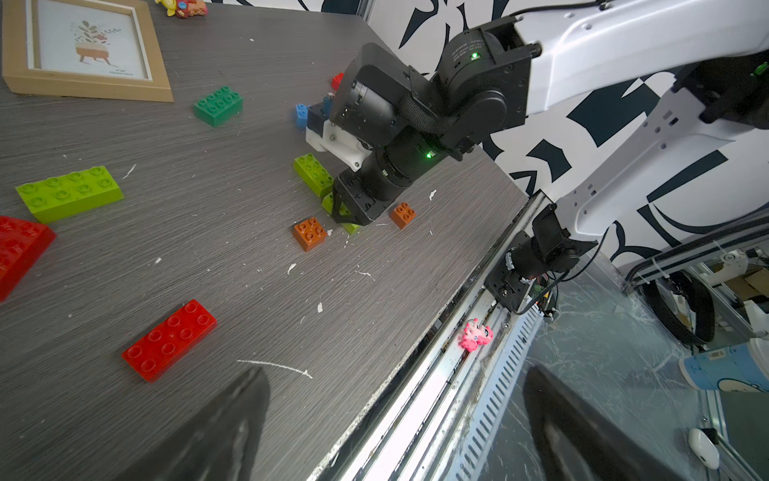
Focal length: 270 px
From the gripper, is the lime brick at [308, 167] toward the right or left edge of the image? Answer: left
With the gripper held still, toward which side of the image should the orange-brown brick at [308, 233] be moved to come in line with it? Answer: right
